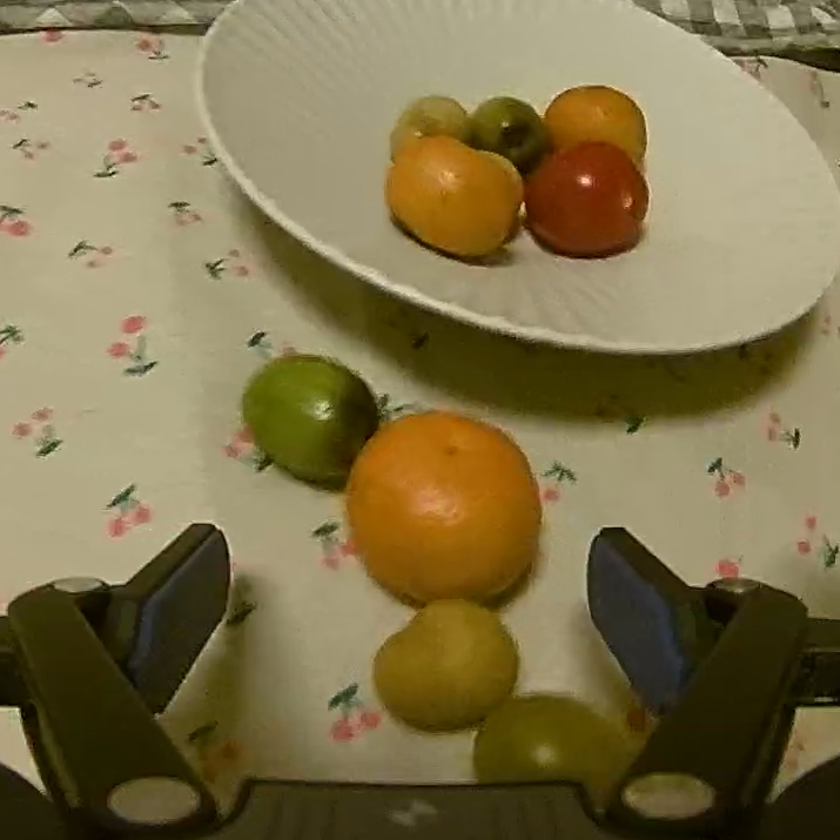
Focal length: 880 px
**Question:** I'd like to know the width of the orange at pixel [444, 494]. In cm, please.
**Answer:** 4.0 centimetres.

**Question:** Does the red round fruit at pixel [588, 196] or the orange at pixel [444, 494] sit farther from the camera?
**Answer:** The red round fruit.

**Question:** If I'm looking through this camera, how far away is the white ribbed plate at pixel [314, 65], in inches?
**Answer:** 11.0 inches.

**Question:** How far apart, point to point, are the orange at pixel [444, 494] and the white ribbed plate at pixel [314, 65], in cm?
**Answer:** 16.7 centimetres.

